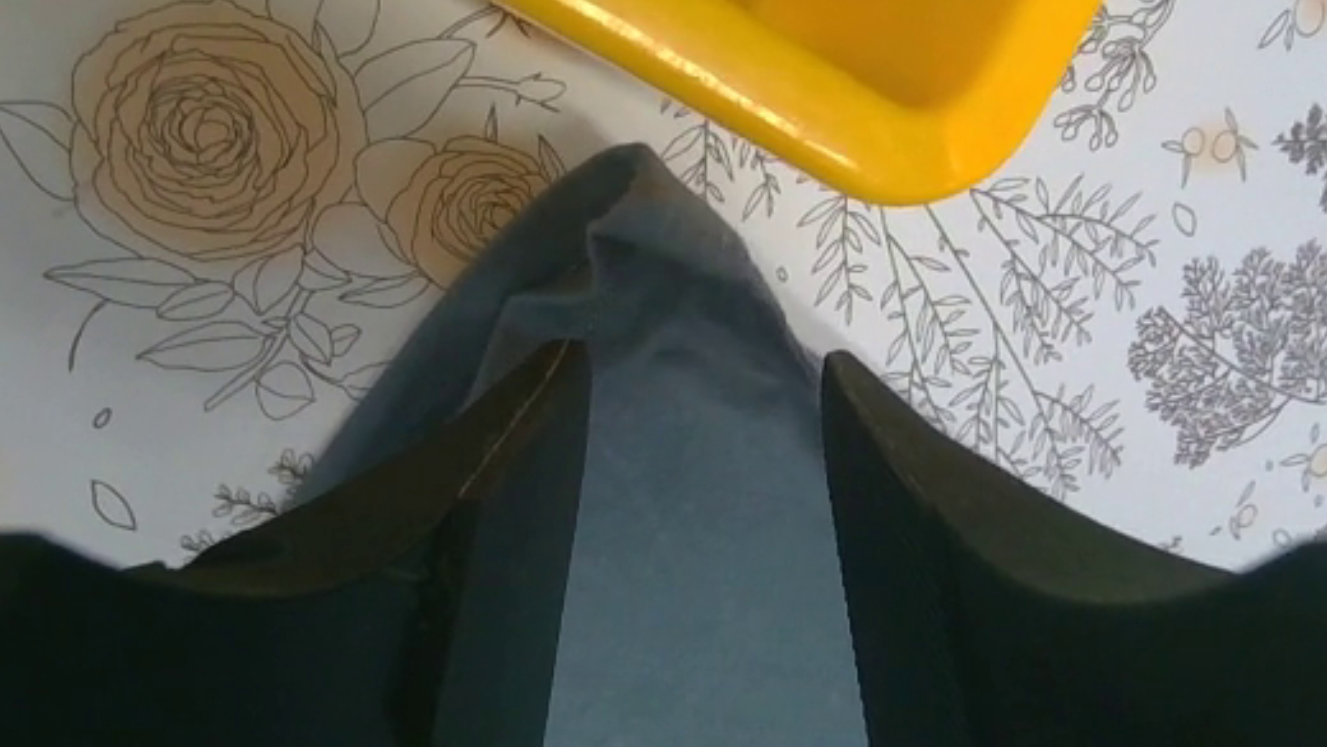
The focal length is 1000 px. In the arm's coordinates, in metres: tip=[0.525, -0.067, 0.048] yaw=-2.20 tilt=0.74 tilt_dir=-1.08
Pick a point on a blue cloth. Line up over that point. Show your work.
Blue cloth: at (705, 712)
Where the gripper would land: (641, 320)
Gap right in the picture ~ 0.014 m
Gap up in the picture ~ -0.087 m
Picture right, in the arm's axes = (cos(yaw), sin(yaw)) = (cos(-2.20), sin(-2.20)) = (-0.589, -0.808)
Picture up, in the arm's axes = (-sin(yaw), cos(yaw)) = (0.808, -0.589)
Move = gap right * picture right + gap up * picture up = 0.014 * (-0.589, -0.808) + (-0.087) * (0.808, -0.589) = (-0.079, 0.040) m
Target = tip + move = (0.525, -0.067) + (-0.079, 0.040) = (0.446, -0.027) m
Distance to move = sqrt((-0.079)**2 + 0.040**2) = 0.089 m
Lined up to begin with (within 0.02 m)? 0.089 >= 0.02, so no
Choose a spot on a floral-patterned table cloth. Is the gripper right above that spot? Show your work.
Floral-patterned table cloth: at (218, 136)
Where the gripper would land: (641, 320)
Gap right in the picture ~ -0.064 m
Gap up in the picture ~ 0.034 m
Picture right, in the arm's axes = (cos(yaw), sin(yaw)) = (cos(-2.20), sin(-2.20)) = (-0.589, -0.808)
Picture up, in the arm's axes = (-sin(yaw), cos(yaw)) = (0.808, -0.589)
Move = gap right * picture right + gap up * picture up = -0.064 * (-0.589, -0.808) + 0.034 * (0.808, -0.589) = (0.065, 0.032) m
Target = tip + move = (0.525, -0.067) + (0.065, 0.032) = (0.590, -0.035) m
Distance to move = sqrt(0.065**2 + 0.032**2) = 0.072 m
Lined up (within 0.02 m)? 0.072 >= 0.02, so no
